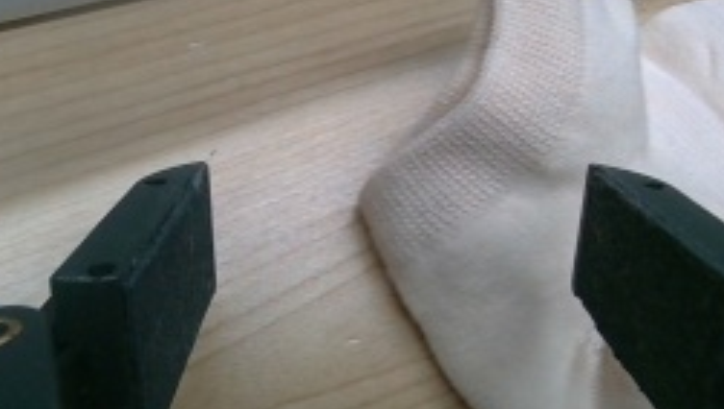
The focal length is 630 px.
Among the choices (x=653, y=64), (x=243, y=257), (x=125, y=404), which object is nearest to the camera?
(x=125, y=404)

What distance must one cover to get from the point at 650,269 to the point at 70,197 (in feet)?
0.34

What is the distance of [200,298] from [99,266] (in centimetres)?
2.9

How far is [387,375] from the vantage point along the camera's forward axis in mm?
117

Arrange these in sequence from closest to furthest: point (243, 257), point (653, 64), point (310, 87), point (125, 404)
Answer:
point (125, 404), point (243, 257), point (310, 87), point (653, 64)

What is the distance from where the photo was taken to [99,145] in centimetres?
12.7

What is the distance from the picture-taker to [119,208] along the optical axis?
0.08 m

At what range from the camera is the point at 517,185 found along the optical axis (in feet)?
0.42

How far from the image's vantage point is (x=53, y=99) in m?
0.13

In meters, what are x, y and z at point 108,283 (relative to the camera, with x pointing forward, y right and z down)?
(0.065, -0.027, 0.008)

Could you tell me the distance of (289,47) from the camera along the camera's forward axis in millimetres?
149

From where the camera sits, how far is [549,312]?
12.9cm

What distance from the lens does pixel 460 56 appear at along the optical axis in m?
0.16

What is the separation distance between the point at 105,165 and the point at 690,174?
135 millimetres

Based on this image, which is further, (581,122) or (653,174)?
(653,174)

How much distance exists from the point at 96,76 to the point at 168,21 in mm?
23

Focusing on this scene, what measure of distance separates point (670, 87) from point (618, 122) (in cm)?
5.0

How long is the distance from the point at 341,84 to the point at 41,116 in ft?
0.22

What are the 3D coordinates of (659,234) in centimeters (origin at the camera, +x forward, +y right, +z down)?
(8.1, 3.8, 0.4)

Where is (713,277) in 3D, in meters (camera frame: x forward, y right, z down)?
(0.072, 0.039, 0.008)

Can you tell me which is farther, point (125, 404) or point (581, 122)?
point (581, 122)

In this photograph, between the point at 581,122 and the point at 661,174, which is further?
the point at 661,174

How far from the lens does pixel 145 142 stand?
0.425 ft
